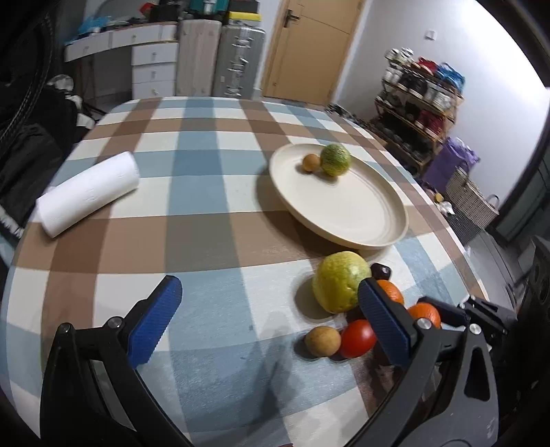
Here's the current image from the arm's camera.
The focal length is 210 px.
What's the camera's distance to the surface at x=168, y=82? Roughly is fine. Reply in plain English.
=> In this image, the depth of the surface at x=168, y=82 is roughly 1261 mm.
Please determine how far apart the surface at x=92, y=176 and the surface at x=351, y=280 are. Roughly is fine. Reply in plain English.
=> Going straight from the surface at x=92, y=176 to the surface at x=351, y=280 covers 254 mm.
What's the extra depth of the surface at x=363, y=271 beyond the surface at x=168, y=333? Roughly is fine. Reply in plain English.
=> From the camera, the surface at x=363, y=271 is more distant than the surface at x=168, y=333 by 23 mm.
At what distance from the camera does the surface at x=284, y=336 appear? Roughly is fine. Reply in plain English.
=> The estimated depth of the surface at x=284, y=336 from the camera is 143 mm.
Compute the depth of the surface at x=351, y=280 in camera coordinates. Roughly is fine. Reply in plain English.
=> The surface at x=351, y=280 lies at roughly 140 mm from the camera.
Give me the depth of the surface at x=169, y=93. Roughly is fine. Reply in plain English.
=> From the viewpoint of this photo, the surface at x=169, y=93 is 1338 mm away.
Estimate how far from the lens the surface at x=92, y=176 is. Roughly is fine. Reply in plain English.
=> The distance between the lens and the surface at x=92, y=176 is 155 mm.
